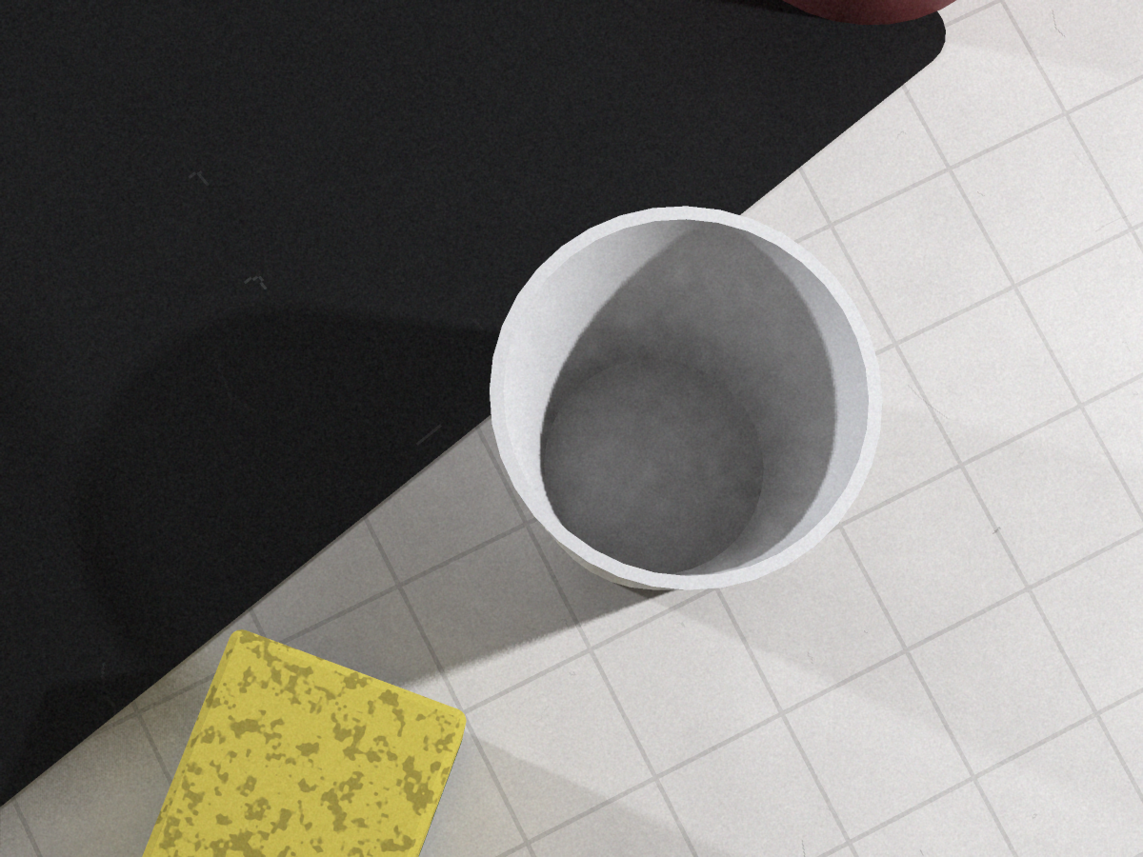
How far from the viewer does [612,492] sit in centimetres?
63.2

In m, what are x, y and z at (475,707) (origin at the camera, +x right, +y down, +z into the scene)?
(-0.023, 0.067, 0.622)

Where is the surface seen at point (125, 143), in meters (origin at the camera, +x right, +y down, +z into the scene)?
(-0.111, -0.071, 0.648)

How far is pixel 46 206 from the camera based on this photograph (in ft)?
2.108

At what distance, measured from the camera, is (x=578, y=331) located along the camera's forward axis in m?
0.608

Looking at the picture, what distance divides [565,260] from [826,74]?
12.9cm

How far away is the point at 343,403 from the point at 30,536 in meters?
0.082

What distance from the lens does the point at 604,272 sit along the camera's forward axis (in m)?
0.586

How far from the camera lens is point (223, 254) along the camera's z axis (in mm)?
643

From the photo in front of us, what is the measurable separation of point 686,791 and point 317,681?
0.098 metres

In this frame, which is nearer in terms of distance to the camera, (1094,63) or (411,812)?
(411,812)

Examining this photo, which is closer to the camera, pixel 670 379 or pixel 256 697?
pixel 256 697

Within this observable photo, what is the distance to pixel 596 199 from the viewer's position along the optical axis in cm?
65.2

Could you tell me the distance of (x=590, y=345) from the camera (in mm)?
619

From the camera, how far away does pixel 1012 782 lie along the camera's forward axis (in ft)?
2.056

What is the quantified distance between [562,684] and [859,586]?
77mm

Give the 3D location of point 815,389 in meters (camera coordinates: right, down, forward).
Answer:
(0.056, -0.009, 0.596)

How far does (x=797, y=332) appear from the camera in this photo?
593mm

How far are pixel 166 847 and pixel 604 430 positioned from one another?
148mm

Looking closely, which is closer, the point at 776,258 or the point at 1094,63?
the point at 776,258
